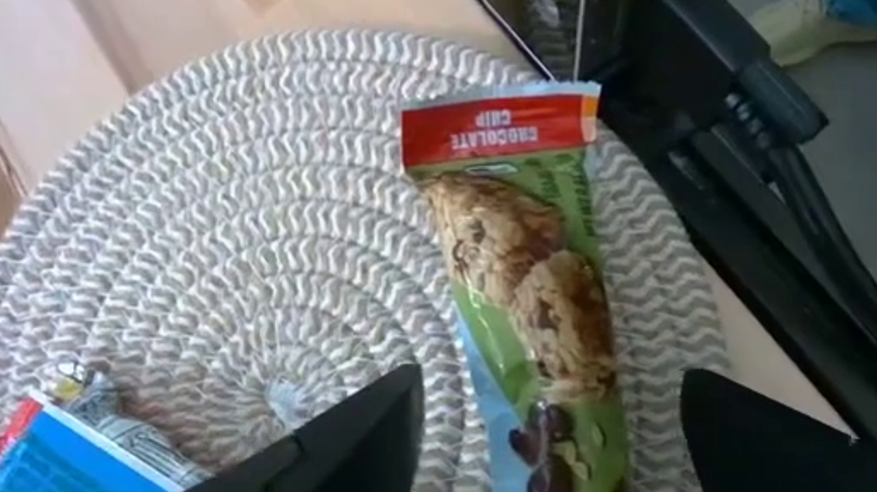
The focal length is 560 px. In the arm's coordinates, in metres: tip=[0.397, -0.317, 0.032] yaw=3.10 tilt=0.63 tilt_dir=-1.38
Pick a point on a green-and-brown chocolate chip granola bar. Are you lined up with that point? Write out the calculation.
Green-and-brown chocolate chip granola bar: pixel (534, 313)
Spot straight below the gripper: (565, 397)
Offset right in the image ≈ -0.005 m
Offset up in the image ≈ 0.016 m
Image right, in the arm's axes = (cos(yaw), sin(yaw)) = (cos(3.10), sin(3.10)) = (-0.999, 0.042)
Image up, in the arm's axes = (-sin(yaw), cos(yaw)) = (-0.042, -0.999)
Move = offset right * image right + offset up * image up = -0.005 * (-0.999, 0.042) + 0.016 * (-0.042, -0.999) = (0.004, -0.016) m
Goal = tip + move = (0.397, -0.317) + (0.004, -0.016) = (0.401, -0.333) m
Distance to move = sqrt(0.004^2 + (-0.016)^2) = 0.016 m
Lined up (within 0.02 m)? 0.016 < 0.02, so yes
